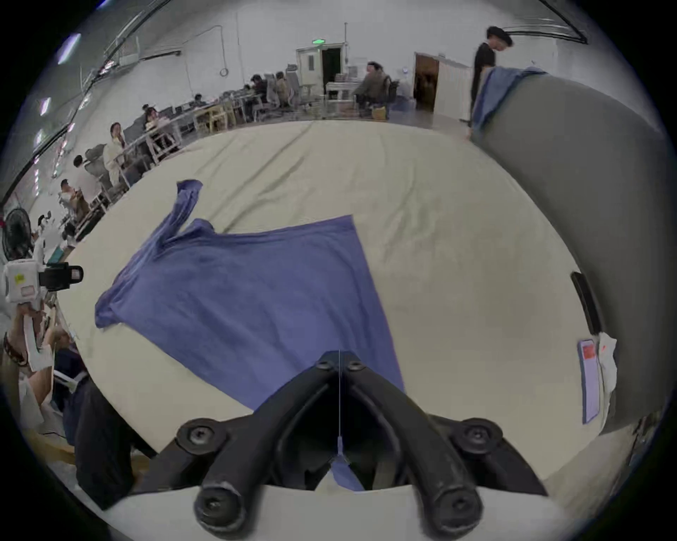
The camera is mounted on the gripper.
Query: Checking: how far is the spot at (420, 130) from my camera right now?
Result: 86.1 centimetres
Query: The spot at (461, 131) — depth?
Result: 349.4 centimetres
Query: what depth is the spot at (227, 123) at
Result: 353.8 centimetres
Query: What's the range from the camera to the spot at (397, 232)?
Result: 33.2 centimetres
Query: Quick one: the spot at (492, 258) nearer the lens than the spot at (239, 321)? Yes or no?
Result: no
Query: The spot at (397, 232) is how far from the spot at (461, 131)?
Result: 543.7 centimetres
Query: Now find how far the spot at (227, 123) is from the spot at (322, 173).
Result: 527.3 centimetres
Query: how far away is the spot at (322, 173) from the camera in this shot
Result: 47.5 centimetres
